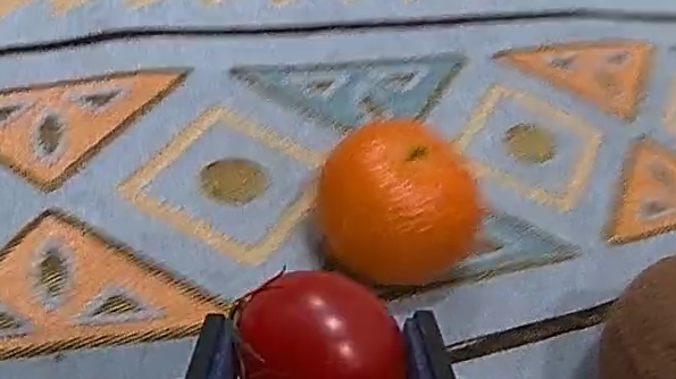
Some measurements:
If you ran a tape measure from the lens to each object, which of the red tomato at <317, 344> or the large orange at <393, 195> would give the smaller reading? Answer in JSON.
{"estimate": "the red tomato"}
Does the red tomato at <317, 344> fail to be farther from the camera than the large orange at <393, 195>? Answer in JSON.
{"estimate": "yes"}
